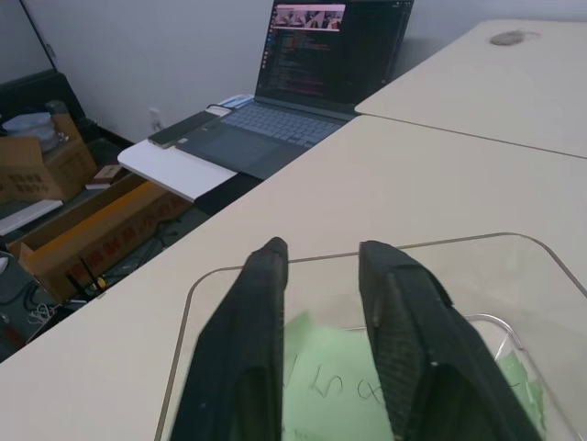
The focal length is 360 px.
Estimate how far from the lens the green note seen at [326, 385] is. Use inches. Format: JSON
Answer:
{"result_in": 8}
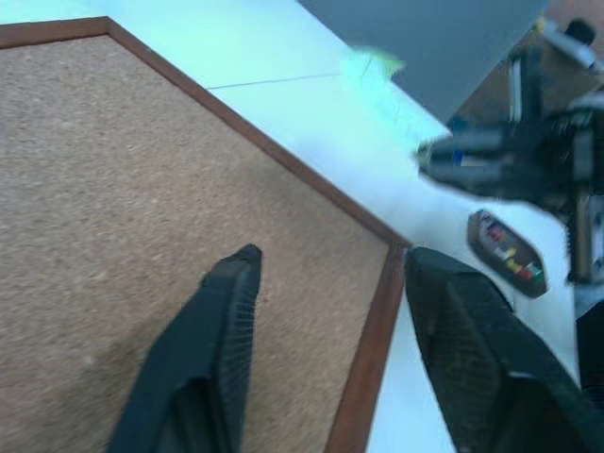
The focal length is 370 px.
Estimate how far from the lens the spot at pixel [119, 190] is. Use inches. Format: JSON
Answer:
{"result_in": 7}
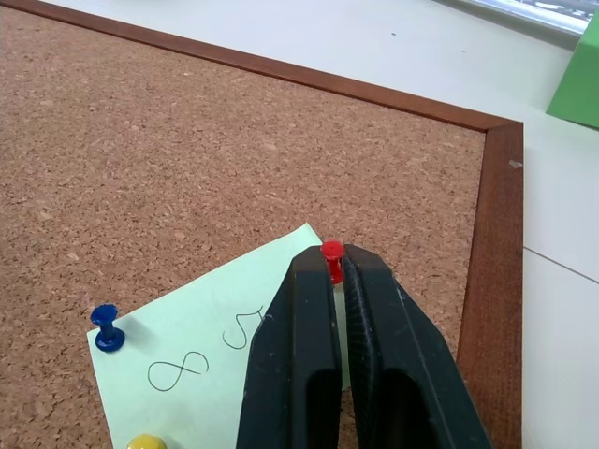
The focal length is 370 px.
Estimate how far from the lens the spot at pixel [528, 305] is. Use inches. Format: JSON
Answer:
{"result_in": 5}
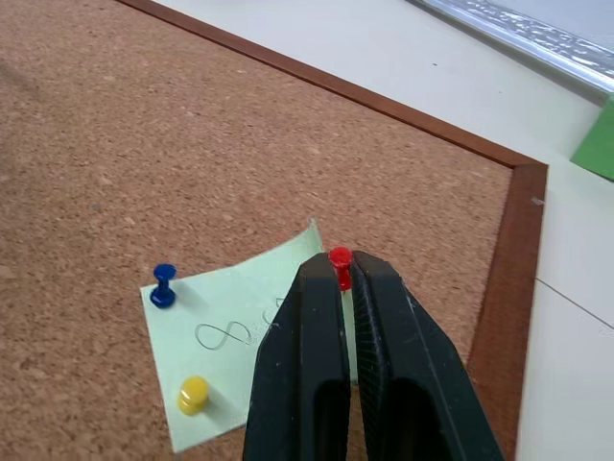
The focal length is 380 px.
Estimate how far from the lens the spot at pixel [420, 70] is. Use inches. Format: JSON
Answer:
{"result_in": 12}
